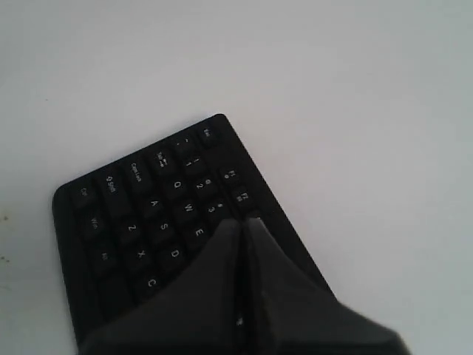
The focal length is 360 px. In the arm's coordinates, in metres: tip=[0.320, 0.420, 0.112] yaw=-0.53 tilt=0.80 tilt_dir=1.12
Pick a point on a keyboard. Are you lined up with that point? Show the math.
Keyboard: pixel (135, 220)
Where the gripper would land if lowered vertically: (249, 300)
Offset right in the image ≈ -0.075 m
Offset up in the image ≈ 0.050 m
Image right, in the arm's axes = (cos(yaw), sin(yaw)) = (cos(-0.53), sin(-0.53)) = (0.863, -0.506)
Image up, in the arm's axes = (-sin(yaw), cos(yaw)) = (0.506, 0.863)
Move = offset right · image right + offset up · image up = -0.075 · (0.863, -0.506) + 0.050 · (0.506, 0.863) = (-0.039, 0.081) m
New position = tip + move = (0.320, 0.420) + (-0.039, 0.081) = (0.281, 0.501) m
Length of the move = √((-0.039)² + 0.081²) = 0.090 m
Lined up (within 0.02 m)? 0.090 ≥ 0.02, so no
